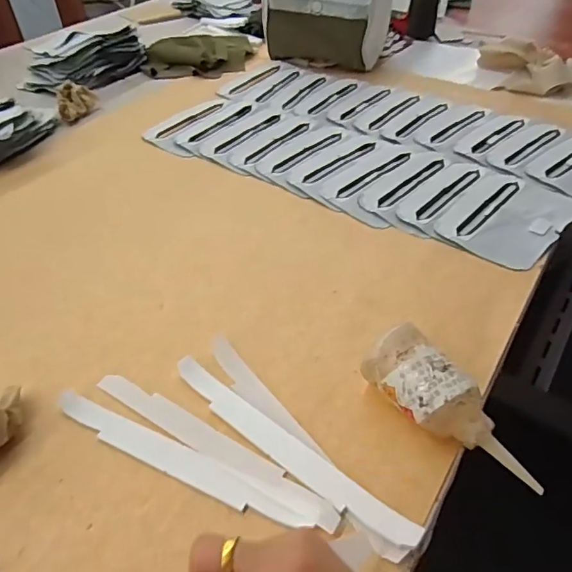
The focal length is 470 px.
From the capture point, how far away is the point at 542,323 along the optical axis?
4.450 feet

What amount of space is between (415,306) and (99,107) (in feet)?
2.327

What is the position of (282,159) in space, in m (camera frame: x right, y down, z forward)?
(-0.006, -0.201, 0.745)

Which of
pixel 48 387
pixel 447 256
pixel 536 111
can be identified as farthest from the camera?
pixel 536 111

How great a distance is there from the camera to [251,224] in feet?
2.080

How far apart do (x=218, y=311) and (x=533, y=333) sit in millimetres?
1115

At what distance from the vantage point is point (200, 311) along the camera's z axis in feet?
1.726

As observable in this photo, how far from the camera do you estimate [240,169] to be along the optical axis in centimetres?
72.4

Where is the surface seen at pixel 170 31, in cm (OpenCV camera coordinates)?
(-27.9, -61.2, 113.2)

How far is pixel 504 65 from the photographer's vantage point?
36.93 inches

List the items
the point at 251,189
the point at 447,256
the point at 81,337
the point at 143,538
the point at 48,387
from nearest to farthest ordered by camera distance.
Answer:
the point at 143,538 → the point at 48,387 → the point at 81,337 → the point at 447,256 → the point at 251,189

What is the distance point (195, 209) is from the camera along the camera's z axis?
2.140 ft

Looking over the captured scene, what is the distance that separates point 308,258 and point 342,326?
0.122 meters

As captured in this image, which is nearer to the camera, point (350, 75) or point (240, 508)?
point (240, 508)

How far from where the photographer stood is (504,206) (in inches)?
24.90

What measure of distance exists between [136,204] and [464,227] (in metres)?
0.443

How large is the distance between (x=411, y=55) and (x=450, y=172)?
1.580ft

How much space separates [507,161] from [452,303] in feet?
1.081

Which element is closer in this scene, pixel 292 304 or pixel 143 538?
pixel 143 538

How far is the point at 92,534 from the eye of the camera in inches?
14.36

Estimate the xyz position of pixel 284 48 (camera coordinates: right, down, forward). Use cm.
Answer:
(-0.3, -49.4, 97.7)

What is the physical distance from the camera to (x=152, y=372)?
1.534 feet
